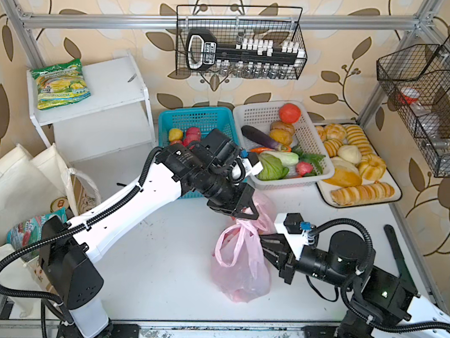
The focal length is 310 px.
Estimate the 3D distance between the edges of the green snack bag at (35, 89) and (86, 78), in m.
0.129
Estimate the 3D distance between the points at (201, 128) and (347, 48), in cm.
55.5
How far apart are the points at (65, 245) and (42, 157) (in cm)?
34.1
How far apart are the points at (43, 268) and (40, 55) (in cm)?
80.0
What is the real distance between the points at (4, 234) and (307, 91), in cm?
105.9
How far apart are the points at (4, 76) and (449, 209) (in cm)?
127.2
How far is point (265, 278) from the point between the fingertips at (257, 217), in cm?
13.6
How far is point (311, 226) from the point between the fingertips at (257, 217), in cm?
14.4
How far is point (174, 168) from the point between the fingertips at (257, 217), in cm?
27.1
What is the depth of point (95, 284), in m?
0.476
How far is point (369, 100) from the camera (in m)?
1.166
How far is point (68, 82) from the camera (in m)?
0.815
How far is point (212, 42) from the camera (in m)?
0.830
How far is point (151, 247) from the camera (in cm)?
91.9
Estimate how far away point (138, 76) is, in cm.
84.9
